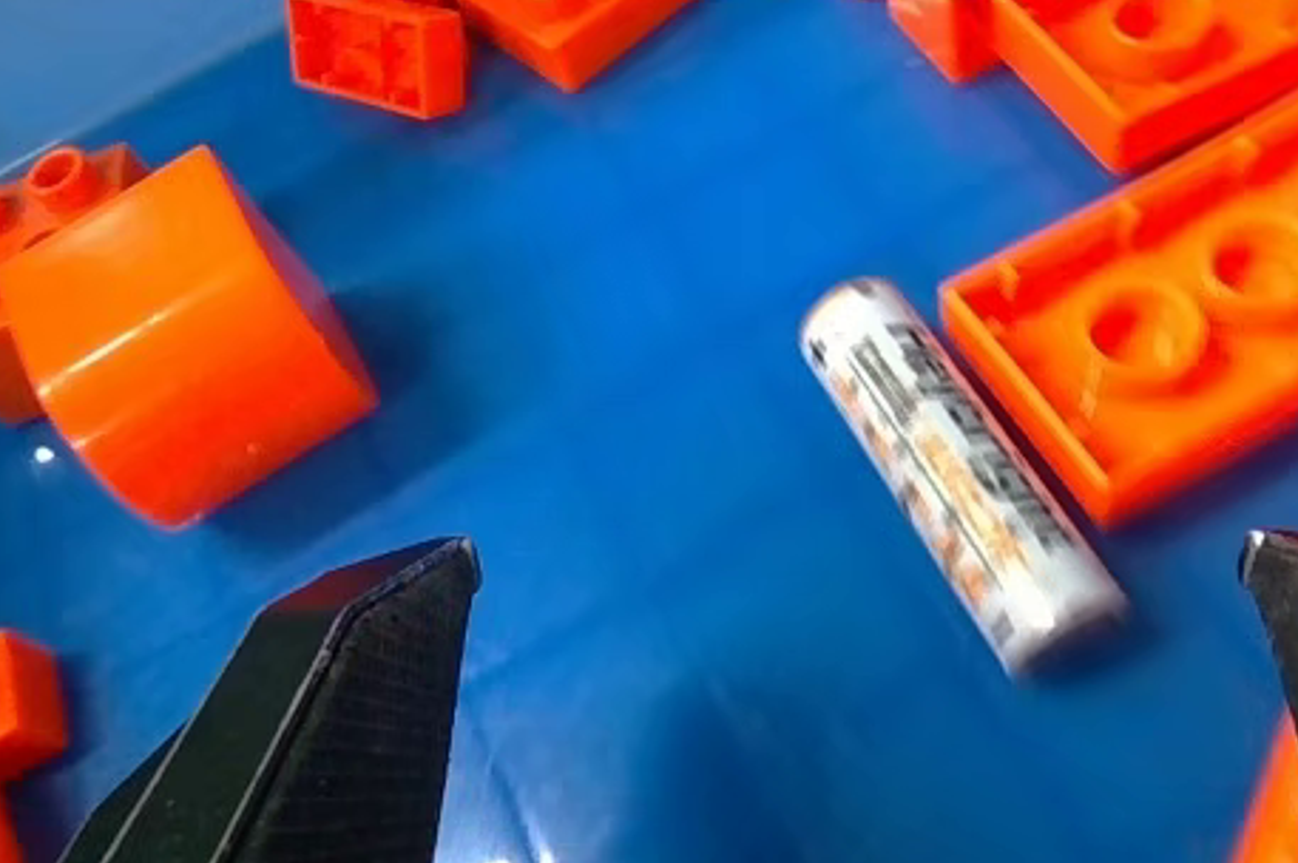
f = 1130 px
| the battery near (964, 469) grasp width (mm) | 14 |
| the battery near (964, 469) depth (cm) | 12.0 |
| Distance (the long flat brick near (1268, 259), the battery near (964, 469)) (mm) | 45 |
